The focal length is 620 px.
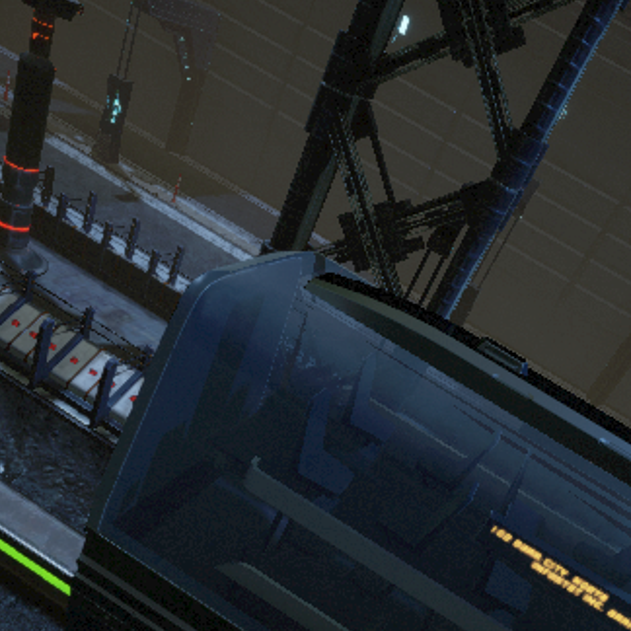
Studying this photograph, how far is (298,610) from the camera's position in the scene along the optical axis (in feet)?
18.0

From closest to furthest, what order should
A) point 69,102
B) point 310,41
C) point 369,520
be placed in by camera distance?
point 369,520
point 310,41
point 69,102

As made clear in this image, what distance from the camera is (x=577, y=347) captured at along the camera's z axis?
67.9 ft

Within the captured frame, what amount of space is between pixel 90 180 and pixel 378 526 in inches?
663

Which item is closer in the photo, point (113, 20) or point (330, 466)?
point (330, 466)

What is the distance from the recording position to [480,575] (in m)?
4.91

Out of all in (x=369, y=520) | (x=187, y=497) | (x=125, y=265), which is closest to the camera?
(x=369, y=520)

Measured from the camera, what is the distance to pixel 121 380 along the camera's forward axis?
10.8 meters

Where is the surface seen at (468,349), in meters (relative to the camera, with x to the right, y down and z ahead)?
(1.33, 0.31, 5.24)

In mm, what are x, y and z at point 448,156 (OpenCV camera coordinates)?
(4545, -5106, 21262)

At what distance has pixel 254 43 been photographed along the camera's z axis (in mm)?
23531

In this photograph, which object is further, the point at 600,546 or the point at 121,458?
the point at 600,546

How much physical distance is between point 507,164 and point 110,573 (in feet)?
21.3

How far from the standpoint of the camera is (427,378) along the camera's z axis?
1679 cm

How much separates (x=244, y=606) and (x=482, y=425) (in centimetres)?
1067

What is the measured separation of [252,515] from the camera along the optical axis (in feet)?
26.0

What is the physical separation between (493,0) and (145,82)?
20568mm

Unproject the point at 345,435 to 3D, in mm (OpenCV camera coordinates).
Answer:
(358, 1368, 6891)

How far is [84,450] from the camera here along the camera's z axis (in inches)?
406

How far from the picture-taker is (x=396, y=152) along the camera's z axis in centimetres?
2204

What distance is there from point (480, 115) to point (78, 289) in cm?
1354

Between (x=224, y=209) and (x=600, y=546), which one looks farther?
(x=224, y=209)

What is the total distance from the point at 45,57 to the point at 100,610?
986 cm
